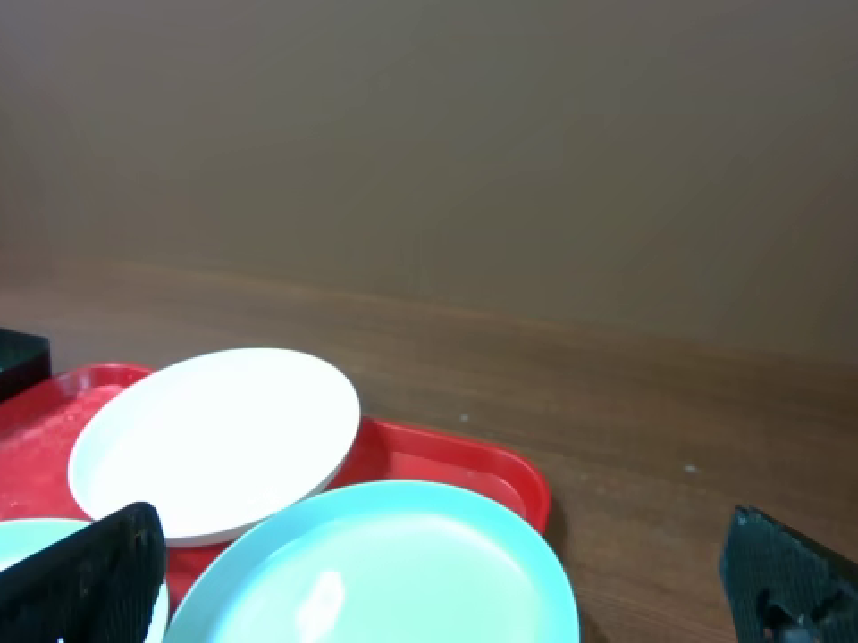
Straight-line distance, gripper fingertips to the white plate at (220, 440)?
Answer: About 0.363 m.
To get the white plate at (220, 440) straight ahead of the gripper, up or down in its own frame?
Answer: Down.
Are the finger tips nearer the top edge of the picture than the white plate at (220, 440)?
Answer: No.
